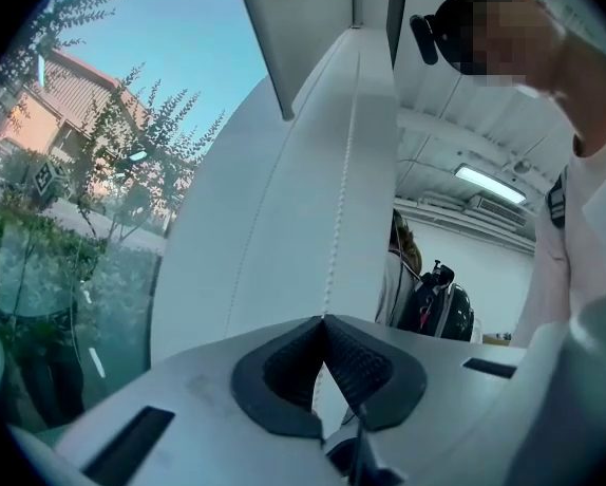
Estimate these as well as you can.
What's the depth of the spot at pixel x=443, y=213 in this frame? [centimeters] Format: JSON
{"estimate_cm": 183.0}
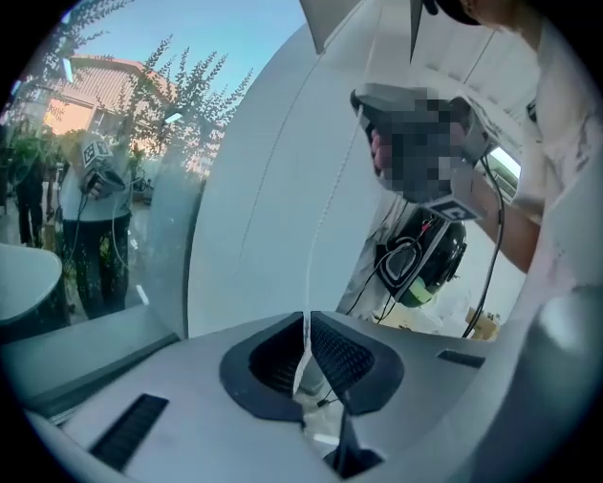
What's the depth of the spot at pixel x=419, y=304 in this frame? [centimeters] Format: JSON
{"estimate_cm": 39.9}
